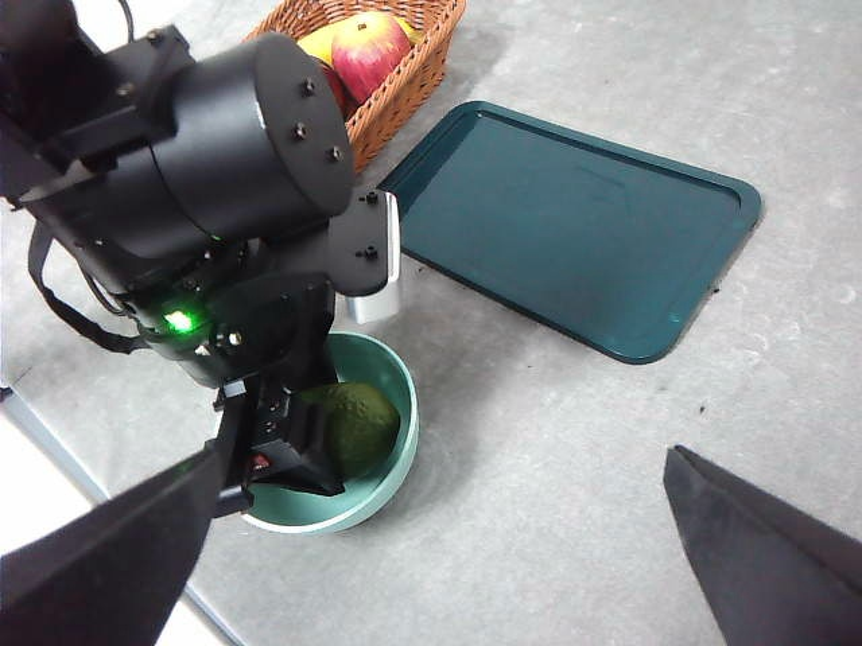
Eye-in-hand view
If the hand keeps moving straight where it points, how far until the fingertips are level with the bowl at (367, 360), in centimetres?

23.2

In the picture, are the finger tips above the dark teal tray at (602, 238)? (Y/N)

N

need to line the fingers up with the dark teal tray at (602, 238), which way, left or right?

right

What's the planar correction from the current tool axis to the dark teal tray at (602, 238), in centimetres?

11.3 right, 2.9 down

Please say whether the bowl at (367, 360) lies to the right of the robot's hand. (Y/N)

N

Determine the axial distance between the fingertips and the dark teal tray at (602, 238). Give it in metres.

0.317

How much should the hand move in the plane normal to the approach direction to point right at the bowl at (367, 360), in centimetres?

4.6 left, 8.4 down

